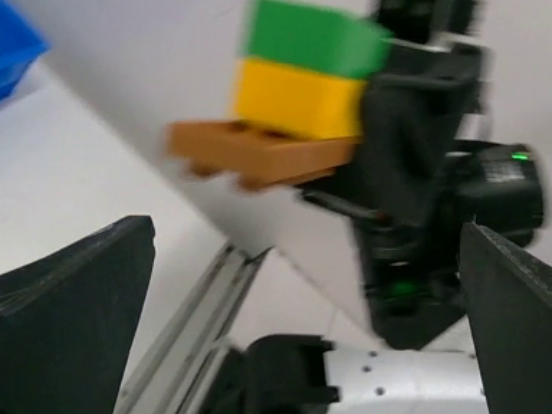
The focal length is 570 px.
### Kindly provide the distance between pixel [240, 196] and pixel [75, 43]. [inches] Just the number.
11.6

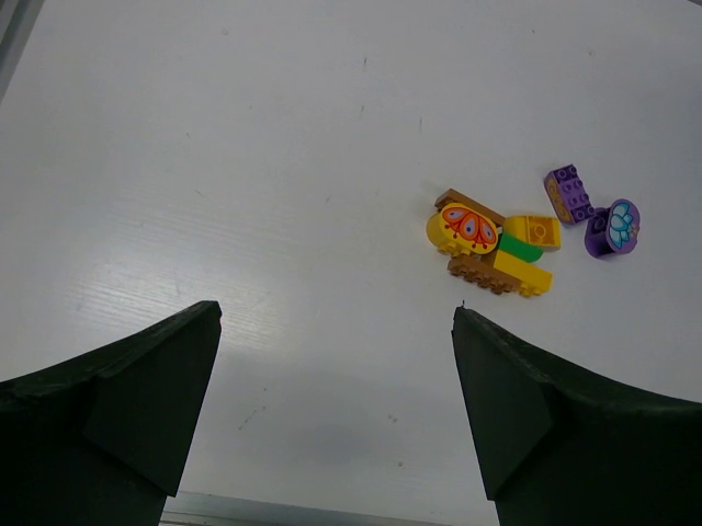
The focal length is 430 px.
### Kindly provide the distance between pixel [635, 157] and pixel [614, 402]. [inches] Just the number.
22.1

